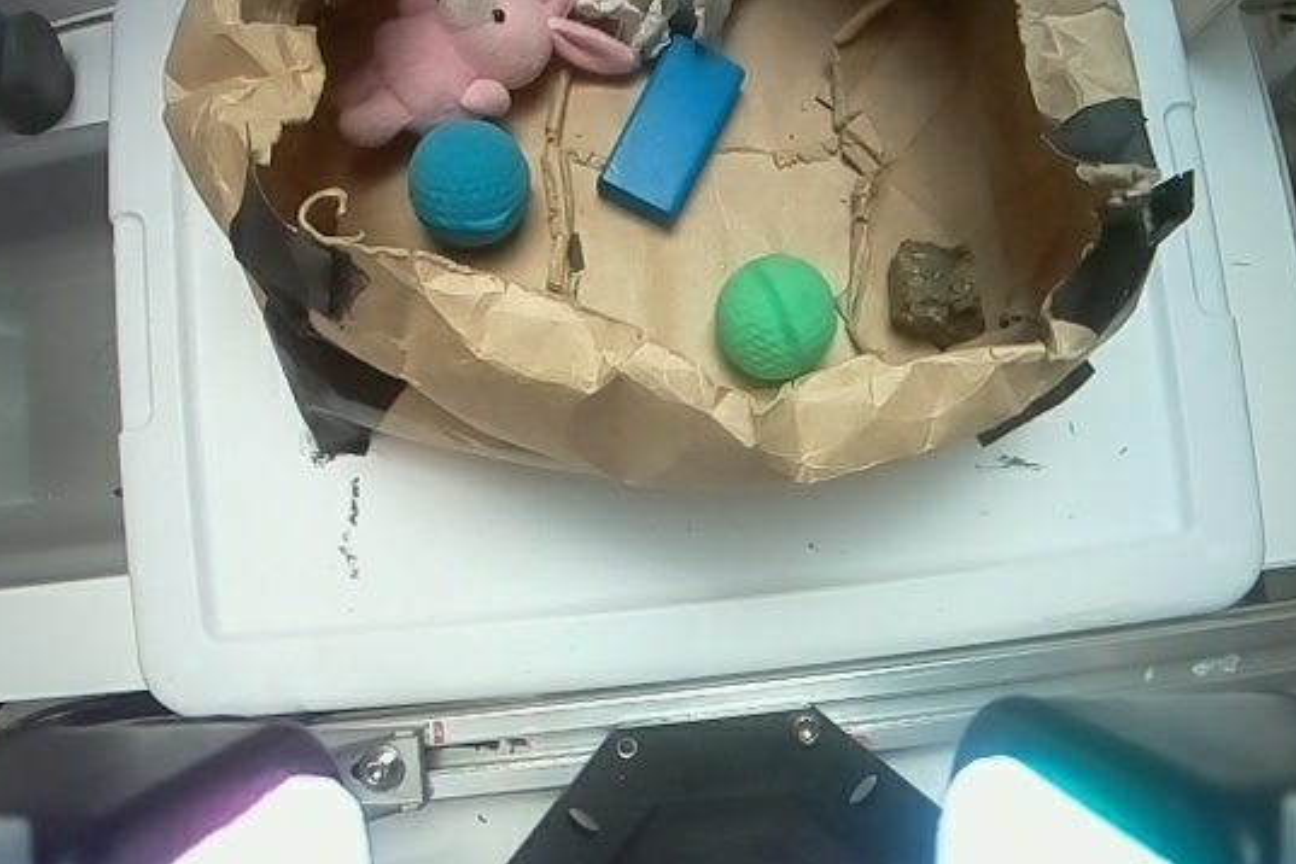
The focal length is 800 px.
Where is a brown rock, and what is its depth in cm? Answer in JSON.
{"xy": [937, 290], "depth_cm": 25.2}
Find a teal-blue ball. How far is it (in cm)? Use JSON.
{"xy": [469, 184], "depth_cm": 24.2}
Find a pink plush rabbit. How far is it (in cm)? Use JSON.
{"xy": [450, 49], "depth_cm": 24.7}
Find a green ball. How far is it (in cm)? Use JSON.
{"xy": [775, 317], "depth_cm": 24.4}
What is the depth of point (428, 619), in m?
0.265
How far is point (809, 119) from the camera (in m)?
0.271
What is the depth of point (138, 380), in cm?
27.0
